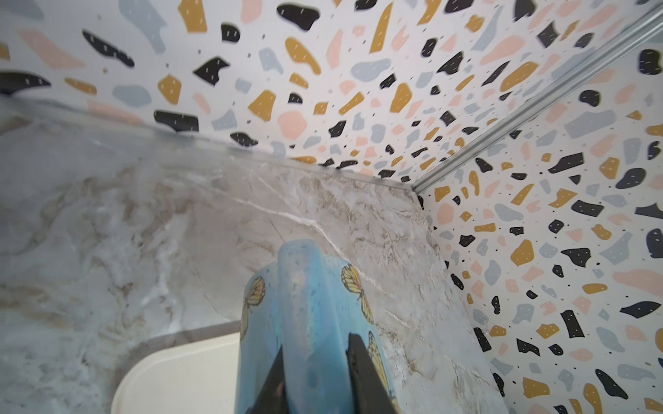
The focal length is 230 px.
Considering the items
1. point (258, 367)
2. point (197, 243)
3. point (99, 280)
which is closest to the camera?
point (258, 367)

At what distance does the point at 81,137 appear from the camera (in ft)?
0.878

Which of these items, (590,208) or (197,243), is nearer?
(197,243)

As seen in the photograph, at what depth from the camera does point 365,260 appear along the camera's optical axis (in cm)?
46.0

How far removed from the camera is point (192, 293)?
267 mm

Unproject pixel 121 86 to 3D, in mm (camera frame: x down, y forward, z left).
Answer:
(-149, 285, 254)

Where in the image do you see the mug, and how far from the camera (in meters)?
(305, 322), 0.081 meters

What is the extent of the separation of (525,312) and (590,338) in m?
0.108

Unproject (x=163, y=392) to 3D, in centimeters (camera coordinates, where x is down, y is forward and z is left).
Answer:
(15.5, 21.7, 15.4)

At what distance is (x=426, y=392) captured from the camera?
1.340 ft

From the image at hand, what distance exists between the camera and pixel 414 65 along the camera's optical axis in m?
0.380

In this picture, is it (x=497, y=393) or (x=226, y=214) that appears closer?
(x=226, y=214)

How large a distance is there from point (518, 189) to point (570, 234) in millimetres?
136

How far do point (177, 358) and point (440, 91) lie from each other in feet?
1.826

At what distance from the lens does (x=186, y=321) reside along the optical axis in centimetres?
25.2

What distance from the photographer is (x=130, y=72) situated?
0.905 feet

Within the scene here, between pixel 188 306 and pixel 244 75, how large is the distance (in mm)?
284

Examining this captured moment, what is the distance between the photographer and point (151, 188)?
11.34 inches
